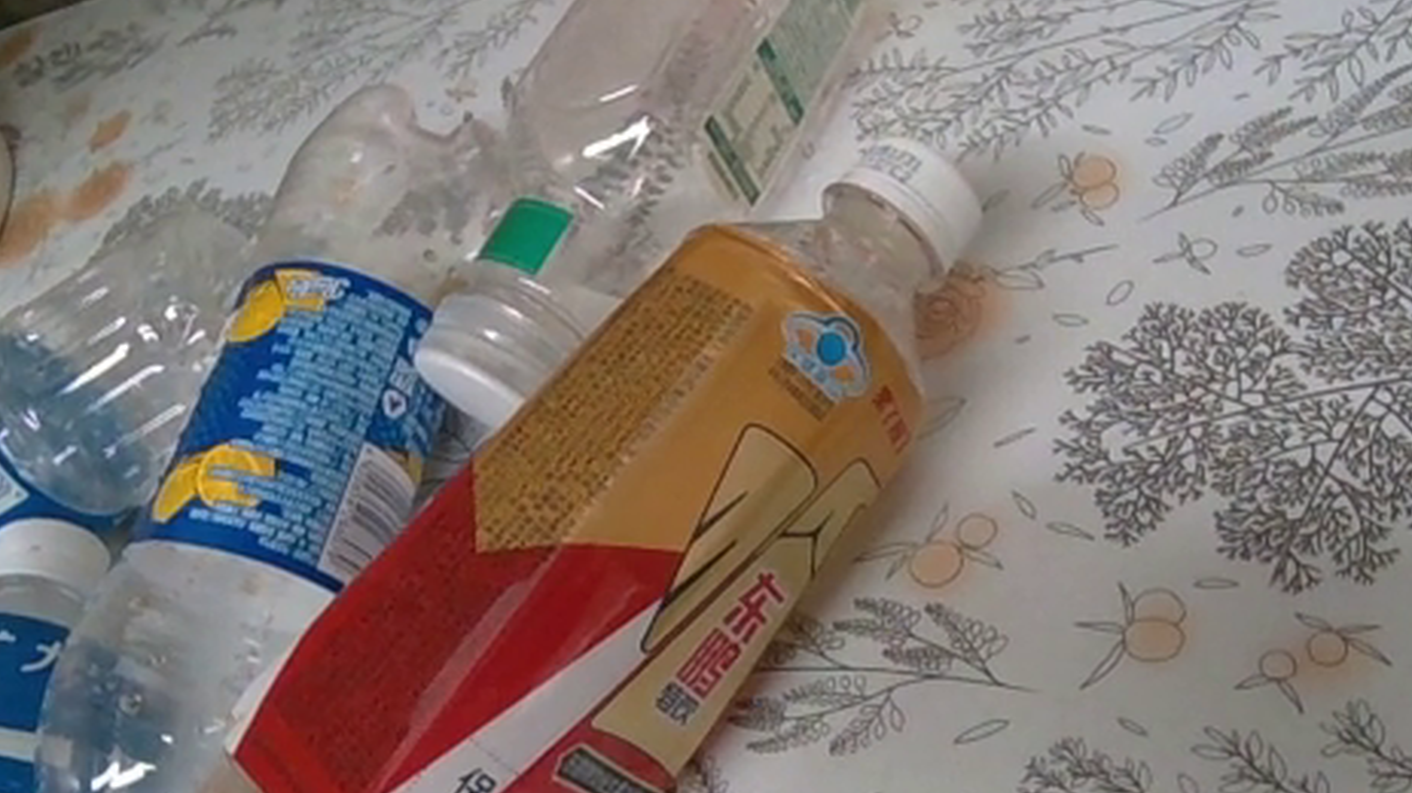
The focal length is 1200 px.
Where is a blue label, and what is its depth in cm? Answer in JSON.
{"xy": [312, 434], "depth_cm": 27.0}
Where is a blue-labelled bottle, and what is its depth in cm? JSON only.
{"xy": [47, 419], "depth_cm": 31.7}
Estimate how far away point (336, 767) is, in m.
0.20
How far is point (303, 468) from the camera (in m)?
0.27
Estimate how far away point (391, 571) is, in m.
0.22
